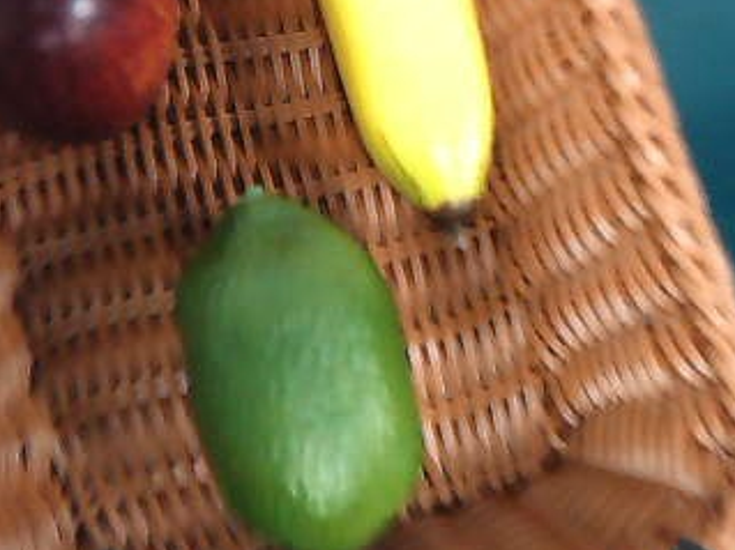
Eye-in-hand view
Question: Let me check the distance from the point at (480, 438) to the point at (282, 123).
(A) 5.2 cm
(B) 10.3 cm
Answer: (B)

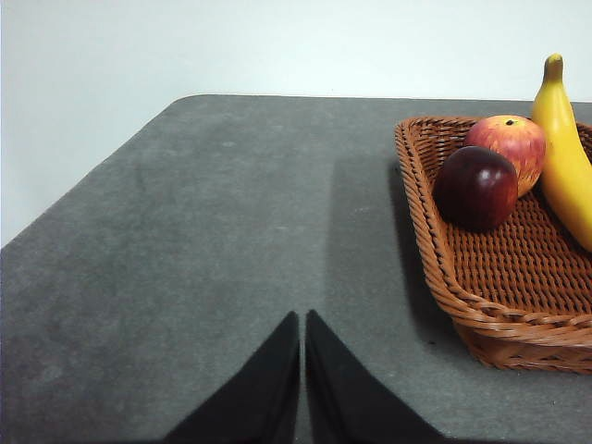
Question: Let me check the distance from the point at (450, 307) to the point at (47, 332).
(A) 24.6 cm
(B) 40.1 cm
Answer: (A)

